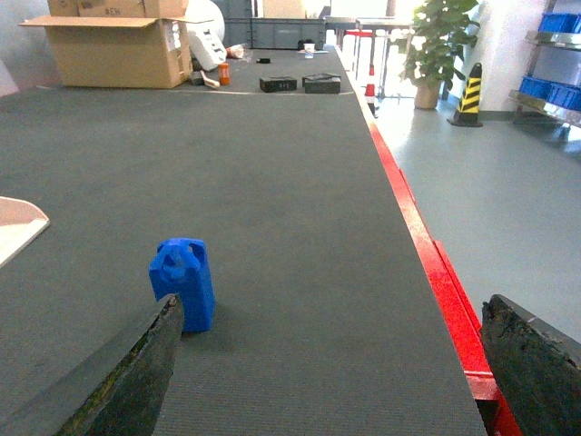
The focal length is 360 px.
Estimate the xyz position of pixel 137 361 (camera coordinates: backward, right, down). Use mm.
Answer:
(-75, -33, 29)

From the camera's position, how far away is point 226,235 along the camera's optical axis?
518 mm

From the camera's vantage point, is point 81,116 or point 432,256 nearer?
point 432,256

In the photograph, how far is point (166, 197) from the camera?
626 millimetres

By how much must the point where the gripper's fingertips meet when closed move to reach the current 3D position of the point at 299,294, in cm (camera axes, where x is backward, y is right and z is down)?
(-30.7, -0.6, 5.6)

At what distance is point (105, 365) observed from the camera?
0.232 ft

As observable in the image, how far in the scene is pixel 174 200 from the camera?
615 millimetres

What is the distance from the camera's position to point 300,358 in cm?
33.3

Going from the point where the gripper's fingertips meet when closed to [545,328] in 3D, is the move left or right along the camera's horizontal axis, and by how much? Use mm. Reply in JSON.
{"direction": "right", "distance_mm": 53}

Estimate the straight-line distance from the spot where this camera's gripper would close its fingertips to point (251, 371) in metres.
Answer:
0.249

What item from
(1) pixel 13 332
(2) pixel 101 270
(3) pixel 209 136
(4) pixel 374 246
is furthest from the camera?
(3) pixel 209 136

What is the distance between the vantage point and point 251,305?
0.391 metres

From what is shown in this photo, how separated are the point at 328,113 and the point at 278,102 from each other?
0.734ft

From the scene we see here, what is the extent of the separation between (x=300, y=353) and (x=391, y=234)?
257 mm

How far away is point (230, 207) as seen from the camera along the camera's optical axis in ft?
1.950

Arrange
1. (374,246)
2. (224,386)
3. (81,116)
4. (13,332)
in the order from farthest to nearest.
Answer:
(81,116) > (374,246) > (13,332) > (224,386)

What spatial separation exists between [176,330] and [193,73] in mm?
1687

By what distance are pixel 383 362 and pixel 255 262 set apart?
0.661ft

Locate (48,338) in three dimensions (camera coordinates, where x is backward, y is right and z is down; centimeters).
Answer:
(-35.1, -24.1, 11.1)

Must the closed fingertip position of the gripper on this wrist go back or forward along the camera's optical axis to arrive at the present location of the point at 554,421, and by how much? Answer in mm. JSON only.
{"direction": "back", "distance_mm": 26}

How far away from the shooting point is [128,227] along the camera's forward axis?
535 millimetres

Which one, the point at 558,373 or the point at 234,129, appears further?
the point at 234,129

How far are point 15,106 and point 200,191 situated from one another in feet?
3.182

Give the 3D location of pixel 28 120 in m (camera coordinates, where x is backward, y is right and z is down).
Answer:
(-1.040, -0.772, -0.301)

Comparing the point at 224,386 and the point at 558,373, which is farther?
the point at 224,386

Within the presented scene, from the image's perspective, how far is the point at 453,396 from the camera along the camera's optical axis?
0.989 ft

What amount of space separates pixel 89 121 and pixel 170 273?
3.040 ft
